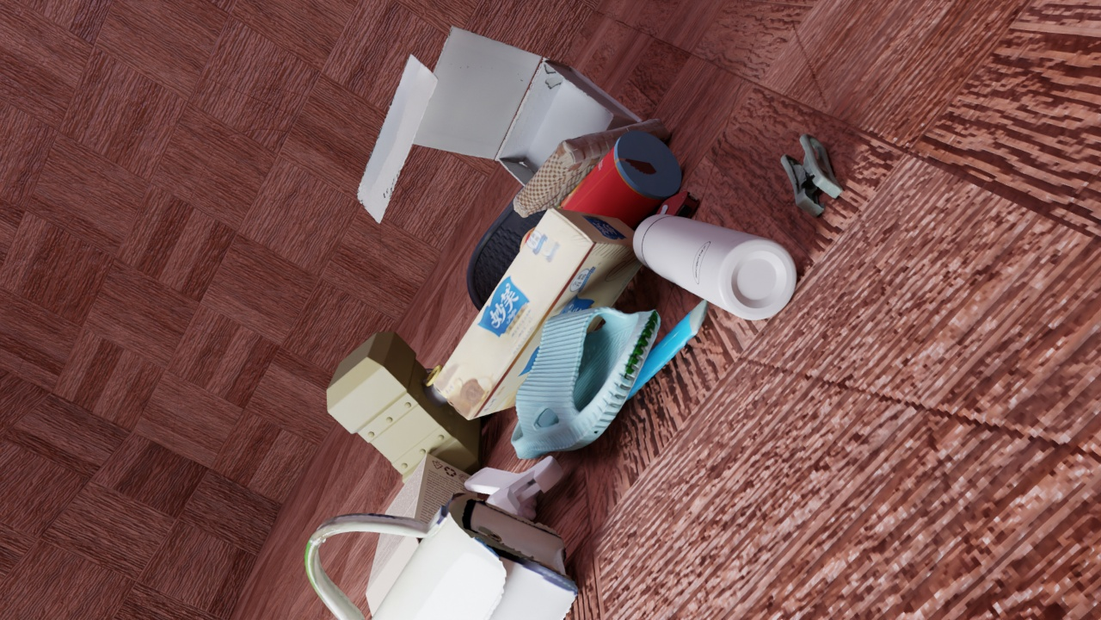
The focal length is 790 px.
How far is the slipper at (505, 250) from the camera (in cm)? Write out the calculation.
Edges: (544, 210), (478, 309)
Real size across the view ≈ 17.9 cm
Apparent size = √((544 - 478)² + (309 - 210)²) = 119 px
Distance = focal length · real size / apparent size = 790 · 17.9 / 119 = 118.8 cm
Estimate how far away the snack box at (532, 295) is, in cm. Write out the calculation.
Edges: (617, 219), (445, 401)
Real size across the view ≈ 24.1 cm
Apparent size = √((617 - 445)² + (401 - 219)²) = 250 px
Distance = focal length · real size / apparent size = 790 · 24.1 / 250 = 76.2 cm
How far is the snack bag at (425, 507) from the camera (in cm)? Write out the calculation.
Edges: (470, 475), (370, 614)
Real size across the view ≈ 17.7 cm
Apparent size = √((470 - 370)² + (614 - 475)²) = 171 px
Distance = focal length · real size / apparent size = 790 · 17.7 / 171 = 81.8 cm
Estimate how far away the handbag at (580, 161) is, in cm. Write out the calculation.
Edges: (513, 209), (659, 119)
Real size across the view ≈ 20.4 cm
Apparent size = √((659 - 513)² + (209 - 119)²) = 172 px
Distance = focal length · real size / apparent size = 790 · 20.4 / 172 = 93.7 cm
